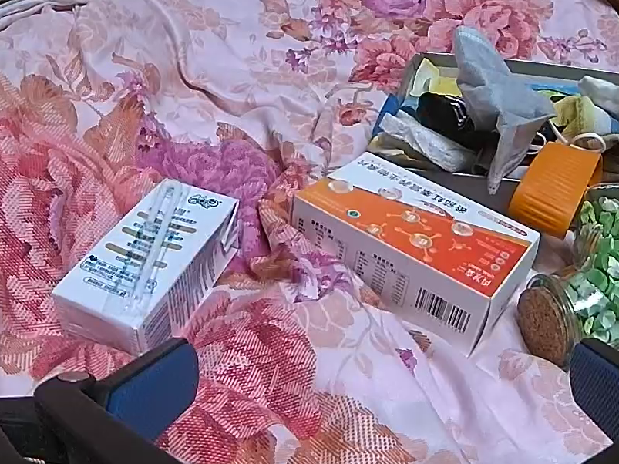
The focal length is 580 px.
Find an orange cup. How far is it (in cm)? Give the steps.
Location: (556, 186)
Opposite edges: (527, 170), (582, 199)
Apparent size = √((582 - 527)² + (199 - 170)²) = 62 px
True size ≈ 4.0 cm
Distance from the camera = focal length × true size / apparent size = 580 × 4.0 / 62 = 37.4 cm
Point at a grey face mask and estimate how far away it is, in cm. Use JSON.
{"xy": [494, 94], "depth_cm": 34.7}
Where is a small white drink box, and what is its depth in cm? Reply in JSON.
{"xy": [147, 267], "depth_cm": 26.7}
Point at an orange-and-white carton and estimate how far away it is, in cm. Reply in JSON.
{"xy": [417, 248], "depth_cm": 30.4}
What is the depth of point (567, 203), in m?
0.346
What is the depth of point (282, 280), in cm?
29.8
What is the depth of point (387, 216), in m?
0.324
